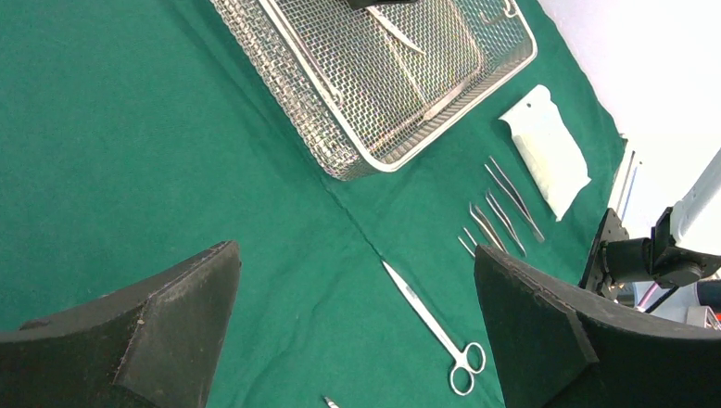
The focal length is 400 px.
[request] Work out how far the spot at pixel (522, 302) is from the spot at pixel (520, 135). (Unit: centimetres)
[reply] The distance is about 46.6 centimetres.
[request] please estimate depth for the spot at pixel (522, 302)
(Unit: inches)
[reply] Approximately 4.1 inches.
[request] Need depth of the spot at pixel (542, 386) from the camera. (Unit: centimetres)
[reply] The spot at pixel (542, 386) sits about 9.3 centimetres away.
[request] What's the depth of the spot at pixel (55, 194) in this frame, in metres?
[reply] Maybe 0.245 metres.
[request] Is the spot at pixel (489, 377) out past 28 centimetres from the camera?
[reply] Yes
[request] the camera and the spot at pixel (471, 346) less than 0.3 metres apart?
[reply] No
